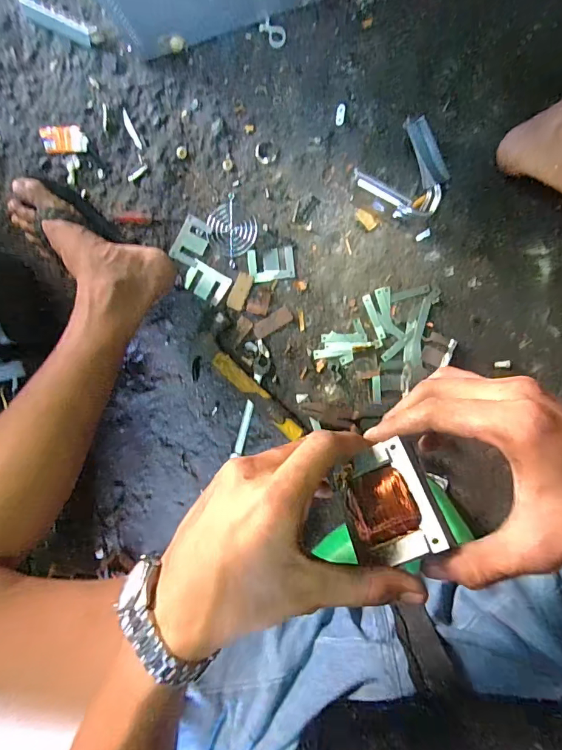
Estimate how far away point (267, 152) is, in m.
0.616
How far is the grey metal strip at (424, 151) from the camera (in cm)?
53.4
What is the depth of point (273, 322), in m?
0.619
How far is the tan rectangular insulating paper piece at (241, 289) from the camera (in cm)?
62.4
